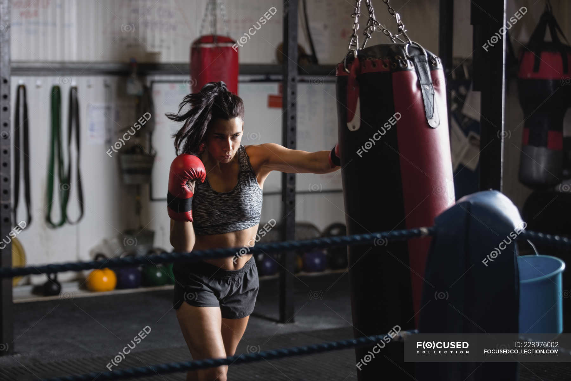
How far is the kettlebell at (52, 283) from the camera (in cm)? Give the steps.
Endpoints: (52, 273), (52, 296)
Real size ~ 21.1 cm
Apparent size = 296 - 273 = 23 px
Focal length ~ 590 px
Depth = focal length * real size / apparent size = 590 * 21.1 / 23 = 541.3 cm
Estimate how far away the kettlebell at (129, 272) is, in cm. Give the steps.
Endpoints: (128, 253), (128, 289)
Real size ~ 34.5 cm
Apparent size = 289 - 253 = 36 px
Depth = focal length * real size / apparent size = 590 * 34.5 / 36 = 565.4 cm
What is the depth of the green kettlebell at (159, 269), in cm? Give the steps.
Endpoints: (157, 247), (157, 286)
Real size ~ 38.1 cm
Apparent size = 286 - 247 = 39 px
Depth = focal length * real size / apparent size = 590 * 38.1 / 39 = 576.4 cm
